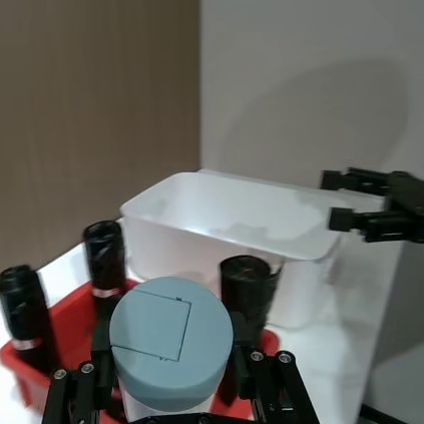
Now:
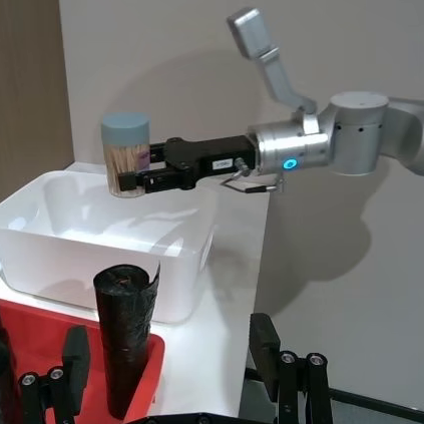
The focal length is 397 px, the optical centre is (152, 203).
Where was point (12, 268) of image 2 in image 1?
[140, 255]
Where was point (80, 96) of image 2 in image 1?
[213, 105]
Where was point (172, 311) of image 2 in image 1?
[290, 314]
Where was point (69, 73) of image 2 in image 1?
[204, 83]
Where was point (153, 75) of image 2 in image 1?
[288, 85]
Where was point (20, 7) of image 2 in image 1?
[166, 23]
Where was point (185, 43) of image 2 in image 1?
[325, 52]
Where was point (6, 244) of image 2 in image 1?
[138, 233]
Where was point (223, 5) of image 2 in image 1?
[370, 11]
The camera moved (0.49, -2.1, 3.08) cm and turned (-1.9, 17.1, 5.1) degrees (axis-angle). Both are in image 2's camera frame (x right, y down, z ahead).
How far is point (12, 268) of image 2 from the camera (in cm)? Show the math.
Same point in image 1: (140, 255)
Lens distortion: small
With the camera's turn undone = (140, 255) rotated by (1.9, -17.1, -5.1) degrees = (22, 250)
Parallax in y = 250 - 268 = -18 px
Pixels from centre = 250 - 203 = 47 px
Depth = (focal length * move down - pixels from centre * move ahead) / parallax = (397 * (-2.1) - 47 * 3.08) / (-18) = (-833.7 - 144.76) / (-18) = -978.46 / (-18) = 54.4 cm
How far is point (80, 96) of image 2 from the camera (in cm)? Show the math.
Same point in image 1: (213, 105)
Lens distortion: small
With the camera's turn undone = (213, 105) rotated by (1.9, -17.1, -5.1) degrees = (84, 91)
Parallax in y = 91 - 96 = -5 px, too small to triangulate
Depth ~ 93.3 cm
